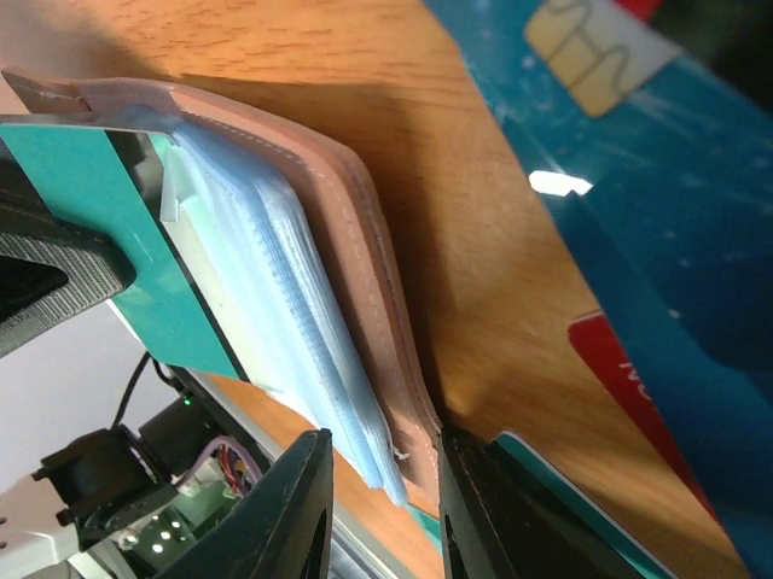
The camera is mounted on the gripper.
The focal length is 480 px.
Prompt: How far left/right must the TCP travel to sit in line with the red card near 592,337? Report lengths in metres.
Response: 0.02 metres right to line up with the red card near 592,337.

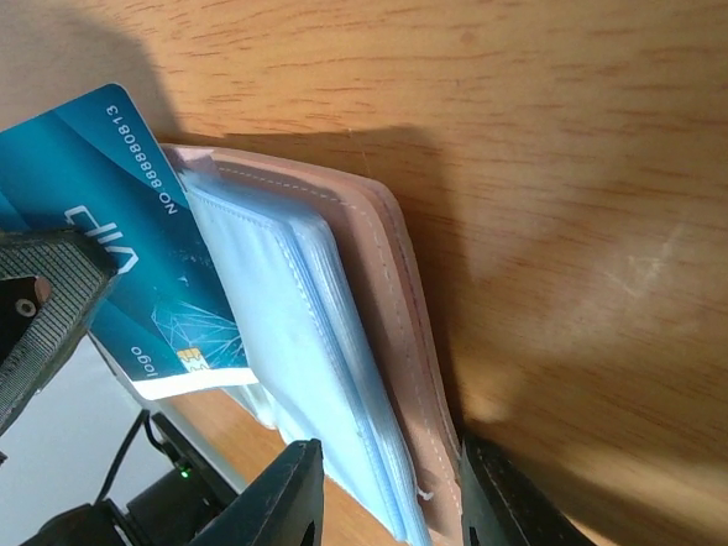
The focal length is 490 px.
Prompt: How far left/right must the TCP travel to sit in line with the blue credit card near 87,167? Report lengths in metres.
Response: 0.07 metres left to line up with the blue credit card near 87,167.

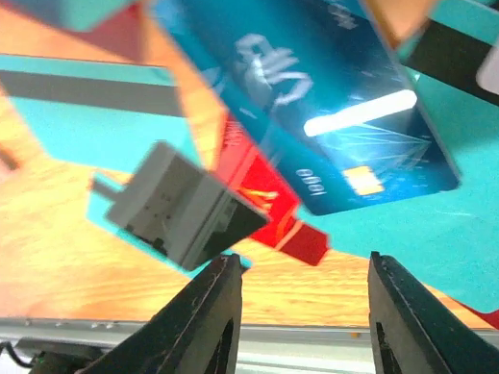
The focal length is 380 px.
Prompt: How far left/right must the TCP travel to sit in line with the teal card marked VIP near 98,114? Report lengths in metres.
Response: 0.08 metres left to line up with the teal card marked VIP near 98,114.

